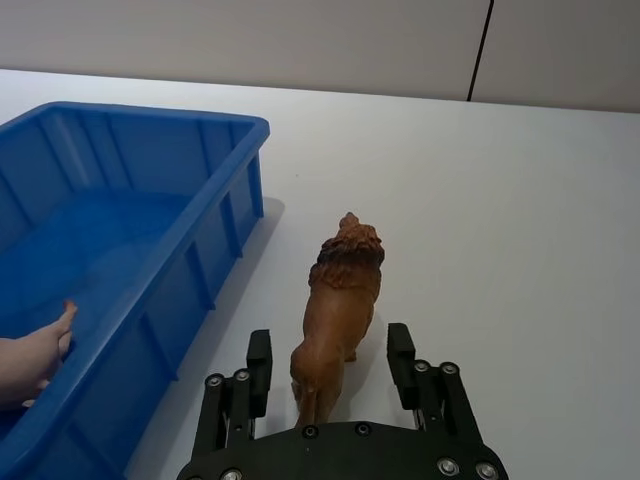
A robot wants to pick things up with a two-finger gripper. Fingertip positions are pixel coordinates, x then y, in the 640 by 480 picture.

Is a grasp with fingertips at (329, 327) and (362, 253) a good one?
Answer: No

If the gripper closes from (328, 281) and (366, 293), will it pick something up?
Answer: No

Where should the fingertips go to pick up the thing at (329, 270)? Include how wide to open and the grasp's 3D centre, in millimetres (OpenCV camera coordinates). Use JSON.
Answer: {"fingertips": [[280, 279], [406, 319]], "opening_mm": 66, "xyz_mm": [11, 28, 193]}

